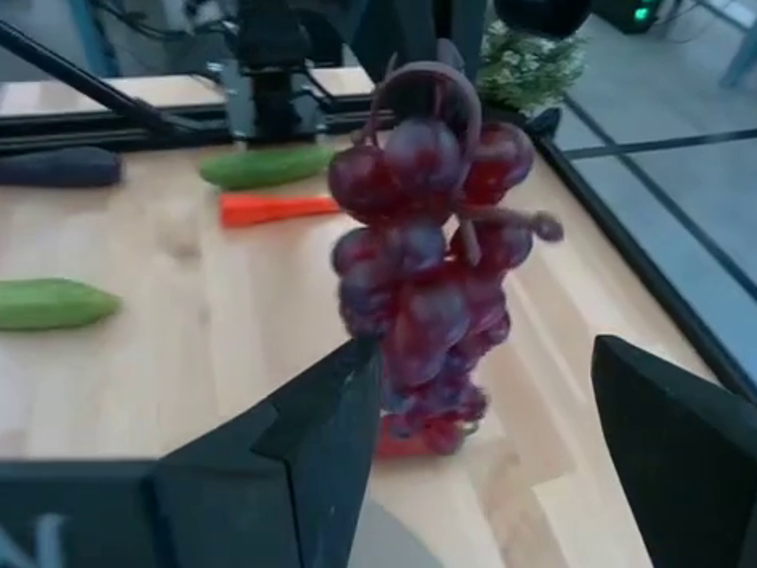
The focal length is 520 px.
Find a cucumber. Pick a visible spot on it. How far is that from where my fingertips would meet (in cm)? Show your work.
Where the fingertips would meet: at (483, 365), depth ≈ 10.9 cm
Cucumber: at (26, 304), depth ≈ 44.8 cm
Ahead = object depth − fingertip depth = 44.8 − 10.9 = 33.9 cm
Right of the fingertips ≈ -36.6 cm
Down from the fingertips ≈ 0.5 cm
Distance = √(ahead² + right² + down²) = √(33.9² + (-36.6)² + 0.5²) = 49.9 cm
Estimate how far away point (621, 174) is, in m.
2.368
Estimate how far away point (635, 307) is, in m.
0.587
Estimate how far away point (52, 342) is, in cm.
46.3
